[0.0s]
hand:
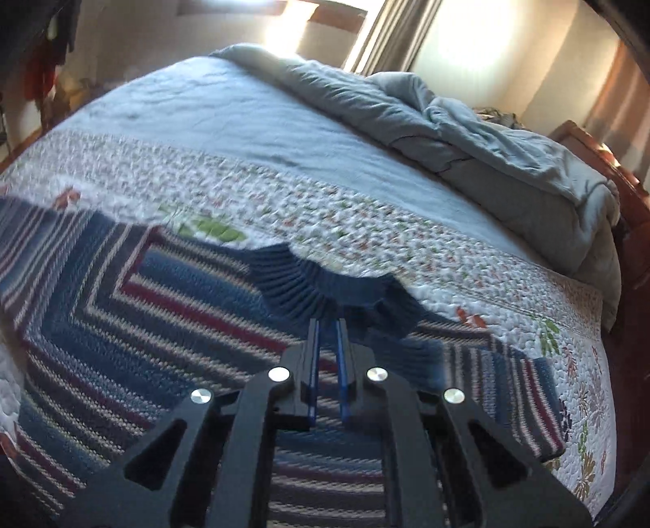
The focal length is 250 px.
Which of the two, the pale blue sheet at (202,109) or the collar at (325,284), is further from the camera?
the pale blue sheet

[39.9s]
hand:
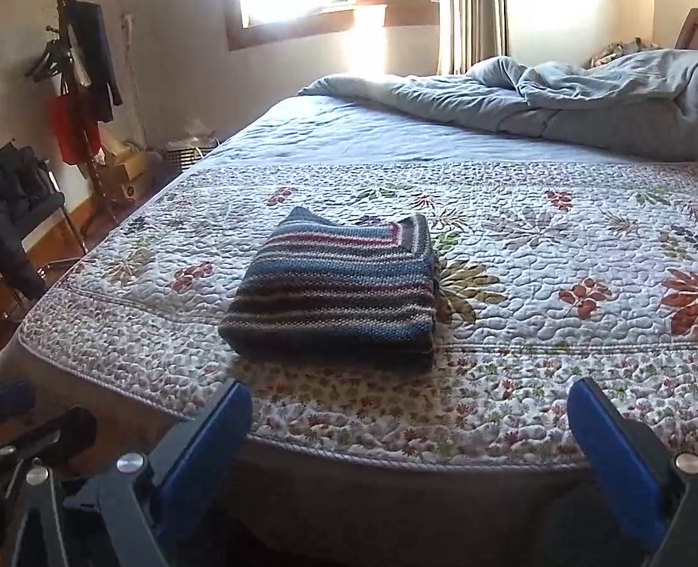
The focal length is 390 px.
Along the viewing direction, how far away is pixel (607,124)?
about 0.846 metres

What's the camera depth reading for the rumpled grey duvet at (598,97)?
about 0.836 metres

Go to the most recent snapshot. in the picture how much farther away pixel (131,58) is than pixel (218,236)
about 1.329 metres

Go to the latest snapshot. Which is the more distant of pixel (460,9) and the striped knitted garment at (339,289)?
pixel (460,9)

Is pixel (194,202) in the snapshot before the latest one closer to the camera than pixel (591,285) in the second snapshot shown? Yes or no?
yes

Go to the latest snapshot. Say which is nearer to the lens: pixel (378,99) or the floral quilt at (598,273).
the floral quilt at (598,273)

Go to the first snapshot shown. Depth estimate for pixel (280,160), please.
about 0.407 metres

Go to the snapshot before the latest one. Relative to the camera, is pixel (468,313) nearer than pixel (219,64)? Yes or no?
yes

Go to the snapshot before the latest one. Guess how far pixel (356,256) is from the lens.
about 0.296 metres

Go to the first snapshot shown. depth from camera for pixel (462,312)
about 0.285 metres

